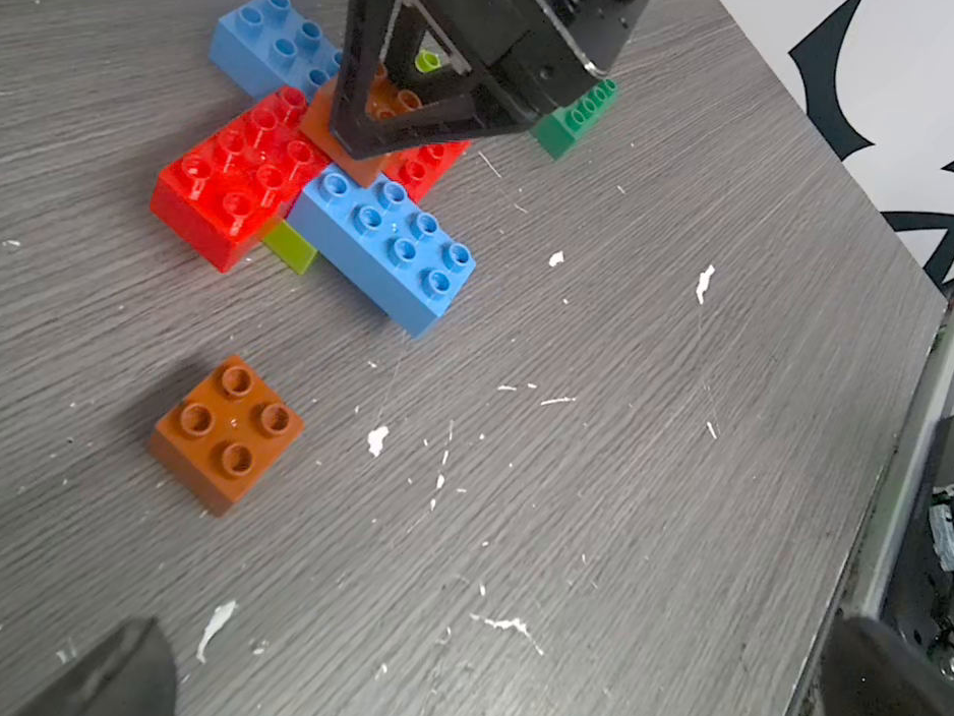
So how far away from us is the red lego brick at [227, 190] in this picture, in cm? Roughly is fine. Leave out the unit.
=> 22
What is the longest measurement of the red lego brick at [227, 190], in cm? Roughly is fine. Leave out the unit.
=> 6
